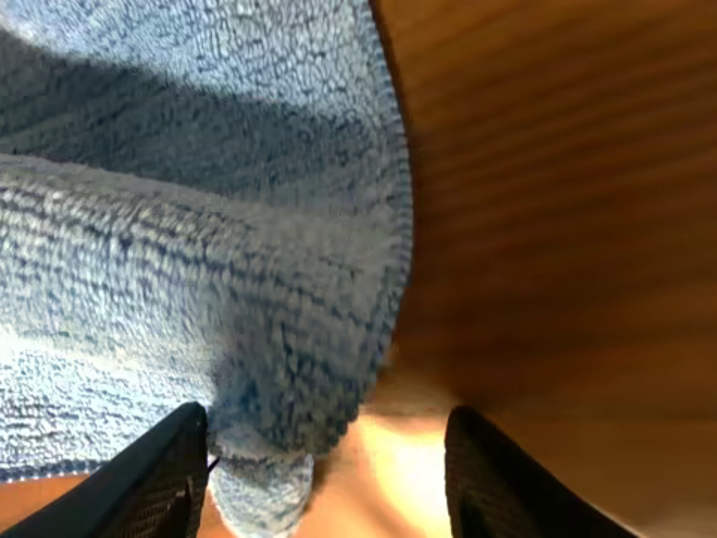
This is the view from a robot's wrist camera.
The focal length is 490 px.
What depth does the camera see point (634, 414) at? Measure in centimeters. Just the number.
9.1
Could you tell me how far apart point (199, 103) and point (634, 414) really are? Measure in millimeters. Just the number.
112
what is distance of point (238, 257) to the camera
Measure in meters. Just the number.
0.090
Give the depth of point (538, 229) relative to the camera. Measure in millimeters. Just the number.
92
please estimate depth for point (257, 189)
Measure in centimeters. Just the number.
11.0
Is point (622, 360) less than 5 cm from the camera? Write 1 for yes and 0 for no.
0
